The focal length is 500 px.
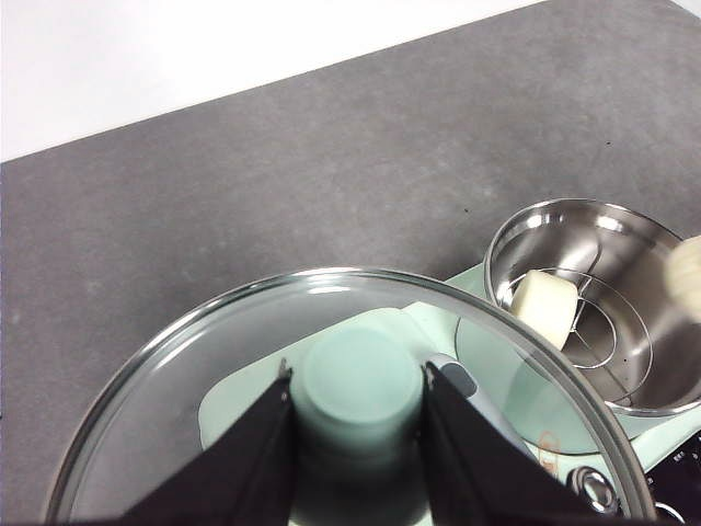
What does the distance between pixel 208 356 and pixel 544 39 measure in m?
0.73

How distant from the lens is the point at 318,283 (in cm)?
18.7

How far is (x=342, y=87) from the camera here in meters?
0.64

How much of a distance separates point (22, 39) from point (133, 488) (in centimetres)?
46.7

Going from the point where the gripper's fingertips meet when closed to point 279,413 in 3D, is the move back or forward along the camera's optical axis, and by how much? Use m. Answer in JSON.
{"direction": "back", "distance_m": 0.039}

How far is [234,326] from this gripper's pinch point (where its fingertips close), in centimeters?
6.3

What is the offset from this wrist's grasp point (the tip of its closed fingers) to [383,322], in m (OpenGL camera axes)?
(0.010, 0.004, -0.059)

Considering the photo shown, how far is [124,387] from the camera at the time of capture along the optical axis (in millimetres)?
155

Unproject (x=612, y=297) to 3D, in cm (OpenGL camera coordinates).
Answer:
(19.3, -2.6, -38.1)

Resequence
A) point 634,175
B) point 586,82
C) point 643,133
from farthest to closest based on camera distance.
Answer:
point 586,82 > point 643,133 > point 634,175

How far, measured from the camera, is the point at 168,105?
58.0 cm

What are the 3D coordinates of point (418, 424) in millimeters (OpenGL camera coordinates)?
(12, -32, -99)

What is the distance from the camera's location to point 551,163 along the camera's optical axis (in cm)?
58.0

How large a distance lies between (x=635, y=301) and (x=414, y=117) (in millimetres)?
345

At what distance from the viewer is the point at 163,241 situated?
0.48 metres

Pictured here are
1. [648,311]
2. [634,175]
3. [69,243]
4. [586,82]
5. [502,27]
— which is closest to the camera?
[648,311]

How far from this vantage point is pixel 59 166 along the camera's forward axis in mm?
526

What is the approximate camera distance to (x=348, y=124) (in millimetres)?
596

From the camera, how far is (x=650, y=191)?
0.56m

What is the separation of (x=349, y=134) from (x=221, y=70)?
0.546 ft

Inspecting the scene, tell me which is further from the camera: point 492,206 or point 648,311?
point 492,206

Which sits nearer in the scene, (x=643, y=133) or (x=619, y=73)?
(x=643, y=133)

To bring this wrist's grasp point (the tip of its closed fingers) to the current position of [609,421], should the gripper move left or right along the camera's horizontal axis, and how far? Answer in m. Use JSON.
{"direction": "right", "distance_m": 0.076}

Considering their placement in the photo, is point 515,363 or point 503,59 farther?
point 503,59

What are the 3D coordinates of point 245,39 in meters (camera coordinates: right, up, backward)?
(-0.129, 0.255, -0.570)

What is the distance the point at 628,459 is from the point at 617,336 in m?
0.26

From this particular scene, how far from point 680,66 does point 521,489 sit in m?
0.83
